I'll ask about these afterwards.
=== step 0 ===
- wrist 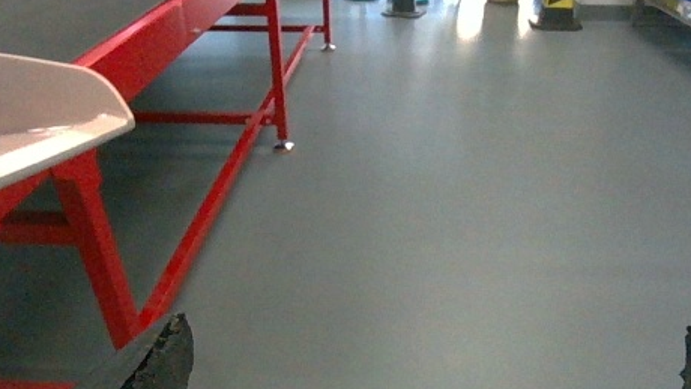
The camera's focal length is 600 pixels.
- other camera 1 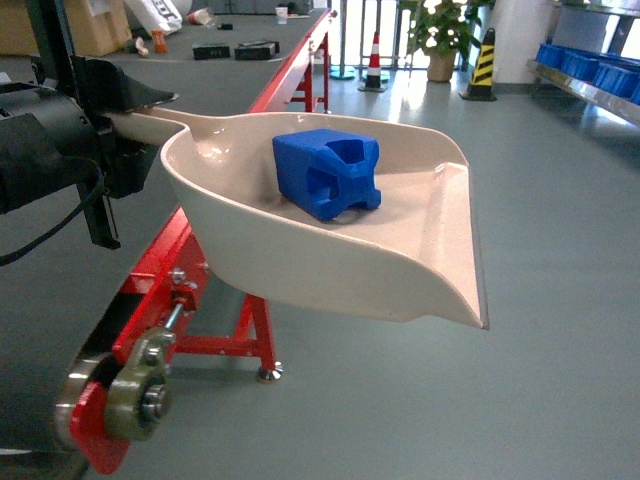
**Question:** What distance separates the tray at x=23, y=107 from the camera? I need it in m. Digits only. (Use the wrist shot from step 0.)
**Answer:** 0.324

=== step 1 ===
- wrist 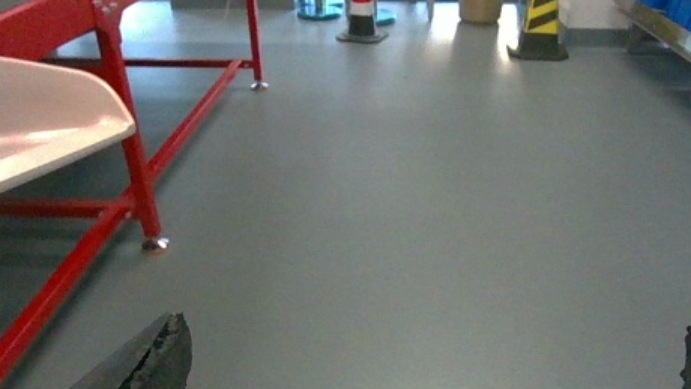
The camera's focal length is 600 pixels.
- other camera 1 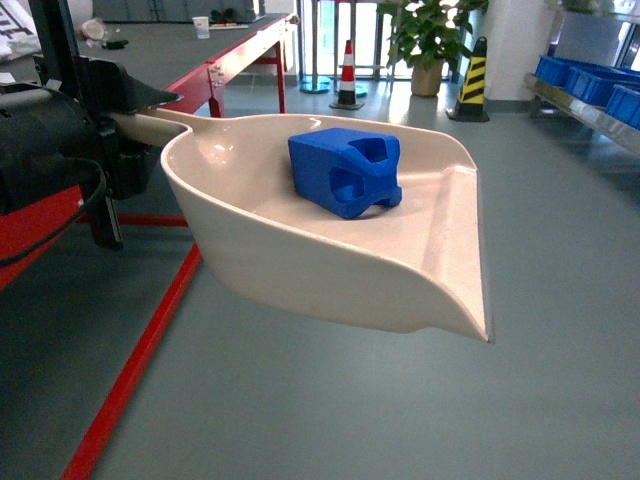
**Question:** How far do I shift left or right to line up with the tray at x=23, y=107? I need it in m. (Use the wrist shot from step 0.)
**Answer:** left by 0.207

